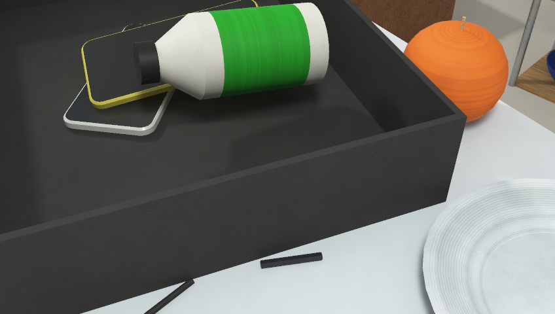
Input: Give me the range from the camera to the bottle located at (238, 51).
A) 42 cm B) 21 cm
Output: A
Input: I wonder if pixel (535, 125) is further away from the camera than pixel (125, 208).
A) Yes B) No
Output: A
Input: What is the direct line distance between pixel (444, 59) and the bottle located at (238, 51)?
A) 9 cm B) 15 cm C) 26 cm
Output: B
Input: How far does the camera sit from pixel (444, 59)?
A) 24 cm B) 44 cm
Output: B
